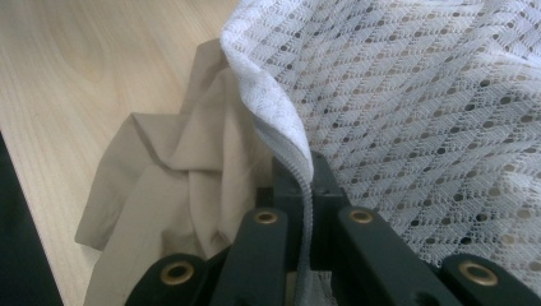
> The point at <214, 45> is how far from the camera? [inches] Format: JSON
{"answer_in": 8.1}
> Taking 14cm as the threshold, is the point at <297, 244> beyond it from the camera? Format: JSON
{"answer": false}
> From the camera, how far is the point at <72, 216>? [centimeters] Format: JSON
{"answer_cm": 16.1}
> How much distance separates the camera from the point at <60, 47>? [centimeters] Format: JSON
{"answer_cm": 19.4}
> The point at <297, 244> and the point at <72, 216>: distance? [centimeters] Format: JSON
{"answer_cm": 14.9}
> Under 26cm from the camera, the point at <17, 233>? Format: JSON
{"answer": true}
